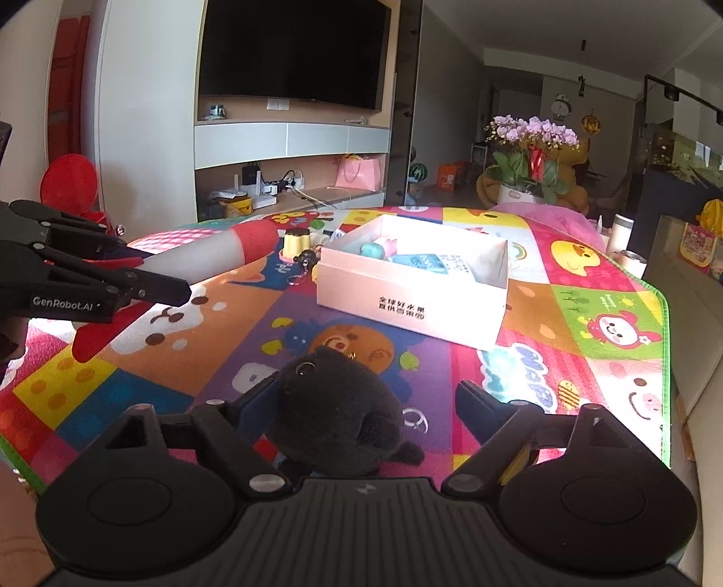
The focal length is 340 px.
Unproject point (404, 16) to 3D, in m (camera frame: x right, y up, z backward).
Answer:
(0.318, 2.426, -2.055)

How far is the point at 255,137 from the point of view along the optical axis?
1.439m

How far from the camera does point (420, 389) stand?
27.1 centimetres

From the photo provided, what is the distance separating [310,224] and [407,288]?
367 millimetres

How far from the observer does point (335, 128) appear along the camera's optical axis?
1.900 m

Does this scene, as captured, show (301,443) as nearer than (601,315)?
Yes

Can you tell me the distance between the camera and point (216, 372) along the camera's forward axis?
267 millimetres

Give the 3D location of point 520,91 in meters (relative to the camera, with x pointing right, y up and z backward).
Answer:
(2.782, 3.836, -4.724)

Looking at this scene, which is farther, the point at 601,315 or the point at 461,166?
the point at 461,166

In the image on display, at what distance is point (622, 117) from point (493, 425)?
6.105m

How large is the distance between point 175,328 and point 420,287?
0.258 m

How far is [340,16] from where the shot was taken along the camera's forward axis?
159.7 centimetres

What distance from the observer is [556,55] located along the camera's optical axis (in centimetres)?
354.8

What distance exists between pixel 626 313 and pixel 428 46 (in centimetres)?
386.5

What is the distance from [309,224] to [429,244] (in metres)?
0.257

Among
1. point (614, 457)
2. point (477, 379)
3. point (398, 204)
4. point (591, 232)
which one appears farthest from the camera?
point (398, 204)

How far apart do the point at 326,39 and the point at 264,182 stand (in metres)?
1.034

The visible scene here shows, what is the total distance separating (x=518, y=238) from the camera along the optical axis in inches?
25.02

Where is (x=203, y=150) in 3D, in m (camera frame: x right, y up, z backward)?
(-0.703, 0.665, -1.220)

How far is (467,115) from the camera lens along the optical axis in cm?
458.4

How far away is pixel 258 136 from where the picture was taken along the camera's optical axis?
1.456 m

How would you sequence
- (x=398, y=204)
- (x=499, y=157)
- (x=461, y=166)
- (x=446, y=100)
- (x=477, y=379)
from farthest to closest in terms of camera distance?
(x=461, y=166), (x=446, y=100), (x=398, y=204), (x=499, y=157), (x=477, y=379)

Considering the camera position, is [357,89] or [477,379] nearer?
[477,379]
